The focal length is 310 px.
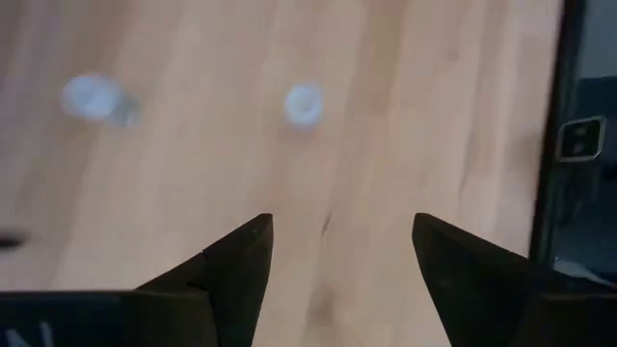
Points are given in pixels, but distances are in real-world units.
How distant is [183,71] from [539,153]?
0.429 meters

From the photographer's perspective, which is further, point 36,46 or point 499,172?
point 499,172

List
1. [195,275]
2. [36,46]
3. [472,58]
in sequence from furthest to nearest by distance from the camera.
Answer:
[472,58] > [36,46] > [195,275]

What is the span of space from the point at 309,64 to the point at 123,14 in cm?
19.4

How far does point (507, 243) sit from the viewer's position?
373 millimetres

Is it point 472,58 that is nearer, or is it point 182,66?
point 182,66

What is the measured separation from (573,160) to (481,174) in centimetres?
9.5

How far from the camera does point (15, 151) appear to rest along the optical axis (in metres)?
0.299

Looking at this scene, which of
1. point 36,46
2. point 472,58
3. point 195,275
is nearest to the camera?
point 195,275

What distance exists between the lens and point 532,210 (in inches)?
14.99

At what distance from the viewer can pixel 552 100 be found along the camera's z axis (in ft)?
1.257

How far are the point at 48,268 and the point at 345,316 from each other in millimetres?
293

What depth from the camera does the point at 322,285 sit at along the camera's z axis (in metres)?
0.331

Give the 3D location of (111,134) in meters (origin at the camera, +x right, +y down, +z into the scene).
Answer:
(-0.202, -0.043, 0.313)

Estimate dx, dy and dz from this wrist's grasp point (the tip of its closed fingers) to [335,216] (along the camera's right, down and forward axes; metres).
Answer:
(0.017, 0.025, 0.235)

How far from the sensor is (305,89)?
0.890 ft

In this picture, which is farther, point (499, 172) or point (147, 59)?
point (499, 172)

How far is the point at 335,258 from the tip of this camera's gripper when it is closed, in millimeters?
239

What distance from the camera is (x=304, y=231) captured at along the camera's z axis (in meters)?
0.336

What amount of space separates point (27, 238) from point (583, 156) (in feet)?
1.907

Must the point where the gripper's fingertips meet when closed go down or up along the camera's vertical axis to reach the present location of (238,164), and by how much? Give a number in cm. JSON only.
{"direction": "up", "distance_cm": 3.2}

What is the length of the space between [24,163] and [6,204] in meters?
0.041

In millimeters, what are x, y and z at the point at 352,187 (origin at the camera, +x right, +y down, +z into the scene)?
(47, 12, 352)

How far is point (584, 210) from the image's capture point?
360mm

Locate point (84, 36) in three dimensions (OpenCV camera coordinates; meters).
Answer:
(-0.225, -0.139, 0.306)

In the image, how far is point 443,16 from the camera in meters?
0.365

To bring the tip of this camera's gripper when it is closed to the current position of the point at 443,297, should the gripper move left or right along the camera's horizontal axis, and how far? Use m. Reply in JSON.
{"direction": "right", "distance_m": 0.024}
